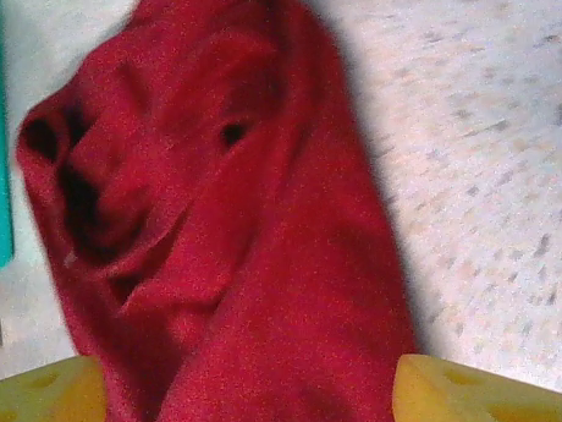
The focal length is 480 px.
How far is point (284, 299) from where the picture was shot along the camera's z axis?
0.16 meters

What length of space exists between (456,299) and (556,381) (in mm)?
32

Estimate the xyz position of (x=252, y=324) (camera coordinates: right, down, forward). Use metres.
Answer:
(-0.010, 0.039, 0.166)

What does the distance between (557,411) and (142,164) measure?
178 mm

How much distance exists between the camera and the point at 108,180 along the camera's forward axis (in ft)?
0.76

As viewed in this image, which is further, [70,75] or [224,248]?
[70,75]

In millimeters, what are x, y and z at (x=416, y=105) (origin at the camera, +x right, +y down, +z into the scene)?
(40, -32, 147)

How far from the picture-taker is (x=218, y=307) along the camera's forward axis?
0.17m

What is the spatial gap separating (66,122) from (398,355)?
0.662 feet

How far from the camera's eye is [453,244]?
0.487 ft

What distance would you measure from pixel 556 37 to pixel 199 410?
16.0 centimetres

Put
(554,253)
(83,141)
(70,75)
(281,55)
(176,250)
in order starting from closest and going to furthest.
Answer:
(554,253), (281,55), (176,250), (83,141), (70,75)

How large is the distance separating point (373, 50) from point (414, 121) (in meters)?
0.03

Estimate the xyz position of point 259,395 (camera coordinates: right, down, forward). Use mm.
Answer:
(-8, 66, 171)

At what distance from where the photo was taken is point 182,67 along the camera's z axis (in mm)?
164

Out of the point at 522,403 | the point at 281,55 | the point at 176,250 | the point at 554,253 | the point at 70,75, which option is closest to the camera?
the point at 522,403

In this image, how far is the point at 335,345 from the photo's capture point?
16.3 cm

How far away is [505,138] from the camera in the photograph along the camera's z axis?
0.13 metres

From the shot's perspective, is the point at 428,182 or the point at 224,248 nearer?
the point at 428,182

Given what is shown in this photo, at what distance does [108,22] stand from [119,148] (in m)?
0.08

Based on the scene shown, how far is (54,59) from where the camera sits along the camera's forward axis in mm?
303

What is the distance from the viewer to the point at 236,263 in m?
0.17

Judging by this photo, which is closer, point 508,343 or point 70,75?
point 508,343
